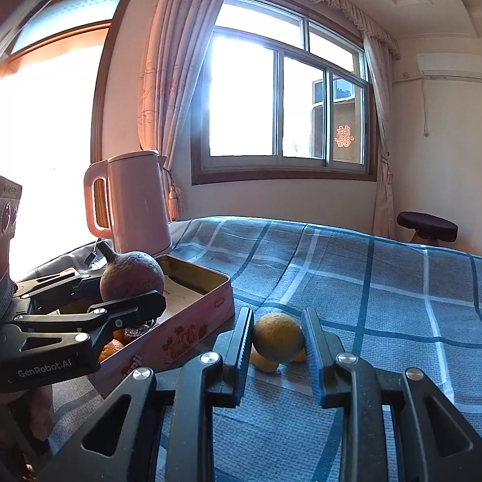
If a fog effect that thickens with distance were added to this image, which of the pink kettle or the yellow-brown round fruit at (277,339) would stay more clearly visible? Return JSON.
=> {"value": "the yellow-brown round fruit"}
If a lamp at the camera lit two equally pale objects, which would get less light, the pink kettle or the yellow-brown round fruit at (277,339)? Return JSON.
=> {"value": "the pink kettle"}
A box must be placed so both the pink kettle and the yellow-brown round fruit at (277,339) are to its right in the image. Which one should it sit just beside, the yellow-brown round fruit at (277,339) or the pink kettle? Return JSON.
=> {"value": "the pink kettle"}
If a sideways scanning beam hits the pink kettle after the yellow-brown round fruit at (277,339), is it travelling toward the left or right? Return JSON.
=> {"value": "left"}
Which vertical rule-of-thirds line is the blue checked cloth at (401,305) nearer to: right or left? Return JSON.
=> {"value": "right"}
